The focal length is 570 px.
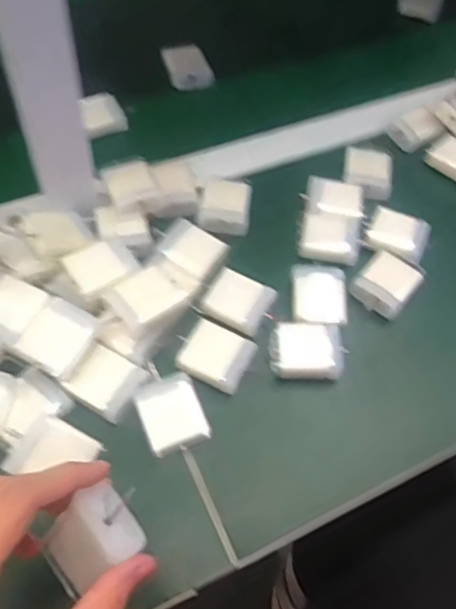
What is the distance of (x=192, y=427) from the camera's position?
393 mm

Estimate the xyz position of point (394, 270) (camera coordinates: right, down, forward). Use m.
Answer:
(0.138, -0.029, 0.462)

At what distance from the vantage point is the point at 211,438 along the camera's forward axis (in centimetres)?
39.9

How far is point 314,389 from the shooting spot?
430mm

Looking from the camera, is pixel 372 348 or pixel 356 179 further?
pixel 356 179

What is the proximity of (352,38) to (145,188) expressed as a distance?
4.451ft

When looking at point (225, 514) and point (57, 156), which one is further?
point (57, 156)

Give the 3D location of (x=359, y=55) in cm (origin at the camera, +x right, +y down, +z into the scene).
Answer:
(38.6, -73.0, 161.3)

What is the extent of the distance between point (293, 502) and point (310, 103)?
1.565 meters

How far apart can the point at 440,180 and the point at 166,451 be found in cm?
37.3

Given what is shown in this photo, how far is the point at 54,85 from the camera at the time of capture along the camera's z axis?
380 millimetres

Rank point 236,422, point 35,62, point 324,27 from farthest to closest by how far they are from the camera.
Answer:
1. point 324,27
2. point 236,422
3. point 35,62

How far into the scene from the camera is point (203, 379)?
410mm

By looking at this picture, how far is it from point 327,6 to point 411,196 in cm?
118.8

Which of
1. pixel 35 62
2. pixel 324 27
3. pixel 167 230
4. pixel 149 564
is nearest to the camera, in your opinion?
pixel 149 564

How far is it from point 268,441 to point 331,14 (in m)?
1.465

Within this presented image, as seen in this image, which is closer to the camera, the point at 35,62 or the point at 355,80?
the point at 35,62

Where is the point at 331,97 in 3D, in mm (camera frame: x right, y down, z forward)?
(323, -646, 1725)

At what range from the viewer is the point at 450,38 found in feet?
4.812

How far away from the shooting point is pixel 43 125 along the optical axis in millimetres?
403

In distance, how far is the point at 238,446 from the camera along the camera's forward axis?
404 millimetres

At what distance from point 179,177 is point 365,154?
0.180m

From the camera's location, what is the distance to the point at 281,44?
62.52 inches
